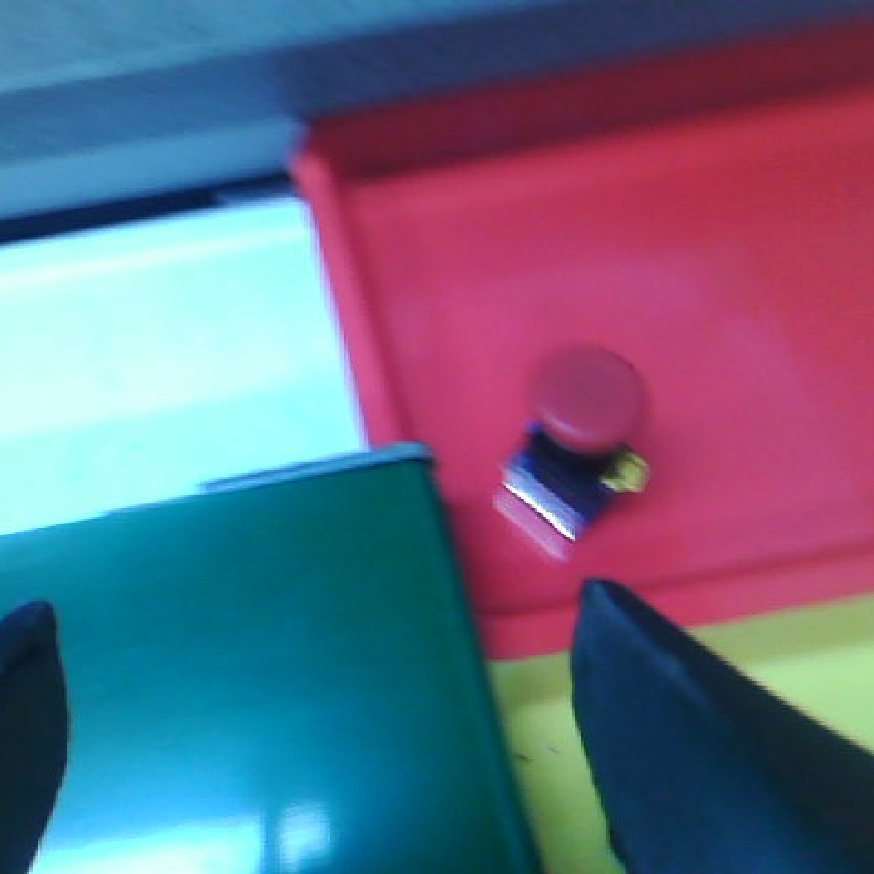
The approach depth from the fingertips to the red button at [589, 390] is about 0.18 m.
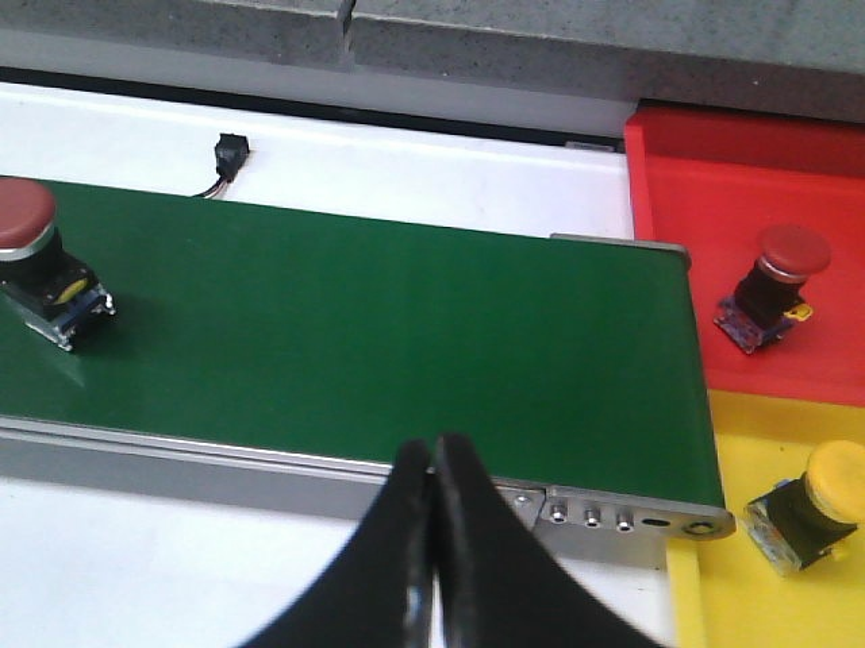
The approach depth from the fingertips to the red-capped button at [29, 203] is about 0.17 m.
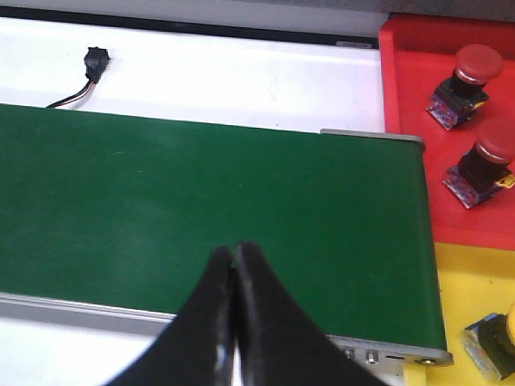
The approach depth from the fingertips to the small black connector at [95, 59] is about 0.38 m.
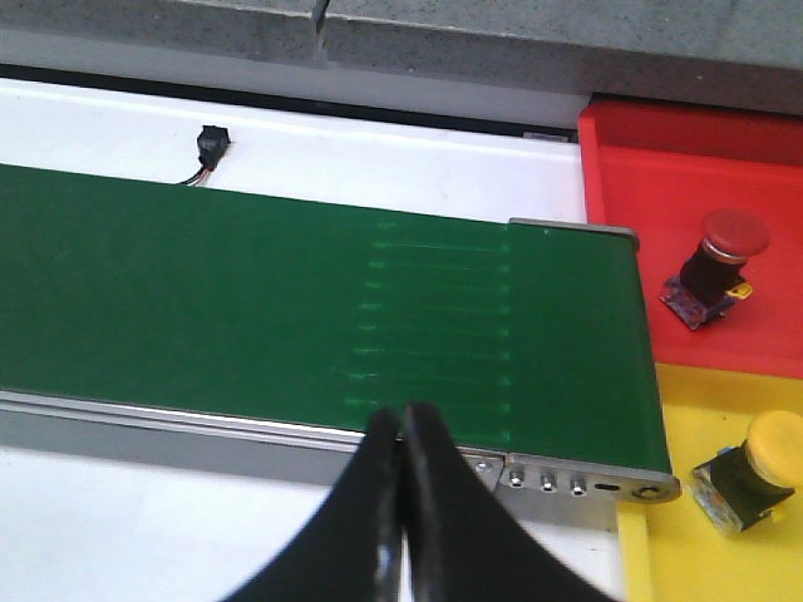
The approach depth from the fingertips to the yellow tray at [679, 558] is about 0.16 m.
